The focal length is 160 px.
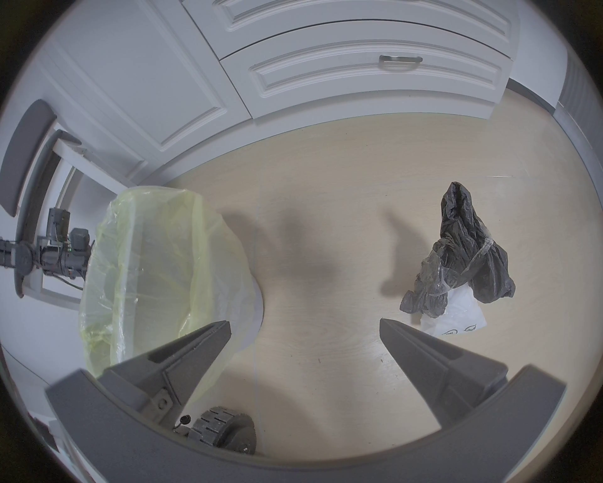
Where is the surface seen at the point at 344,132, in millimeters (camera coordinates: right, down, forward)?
(117, -293, 381)

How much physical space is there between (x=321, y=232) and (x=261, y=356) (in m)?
0.260

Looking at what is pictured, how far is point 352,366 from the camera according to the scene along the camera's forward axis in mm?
215

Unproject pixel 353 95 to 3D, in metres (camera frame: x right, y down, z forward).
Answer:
(0.134, -0.375, 0.320)

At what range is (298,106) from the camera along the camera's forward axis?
359 millimetres

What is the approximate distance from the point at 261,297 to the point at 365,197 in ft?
0.917

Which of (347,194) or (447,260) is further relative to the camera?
(347,194)

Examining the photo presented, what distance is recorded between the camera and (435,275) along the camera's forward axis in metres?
0.149

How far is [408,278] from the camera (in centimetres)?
23.8

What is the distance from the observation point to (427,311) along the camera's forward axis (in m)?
0.166

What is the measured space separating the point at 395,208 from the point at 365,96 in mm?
319

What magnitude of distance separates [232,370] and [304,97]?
2.099 ft

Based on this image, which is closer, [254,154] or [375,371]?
[375,371]

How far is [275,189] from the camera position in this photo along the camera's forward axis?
0.374 m

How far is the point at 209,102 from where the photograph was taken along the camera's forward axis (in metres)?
0.310

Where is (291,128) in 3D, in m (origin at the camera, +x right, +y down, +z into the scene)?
(-0.028, -0.337, 0.430)

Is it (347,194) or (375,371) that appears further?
(347,194)

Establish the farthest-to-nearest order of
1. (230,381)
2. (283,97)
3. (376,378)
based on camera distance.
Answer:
(283,97)
(230,381)
(376,378)

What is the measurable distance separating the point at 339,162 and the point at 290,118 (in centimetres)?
20.9

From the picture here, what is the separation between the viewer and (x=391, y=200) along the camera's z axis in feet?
0.947

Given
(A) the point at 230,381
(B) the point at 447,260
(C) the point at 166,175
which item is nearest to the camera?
(B) the point at 447,260

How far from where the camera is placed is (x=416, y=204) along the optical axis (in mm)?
272

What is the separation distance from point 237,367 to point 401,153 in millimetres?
579
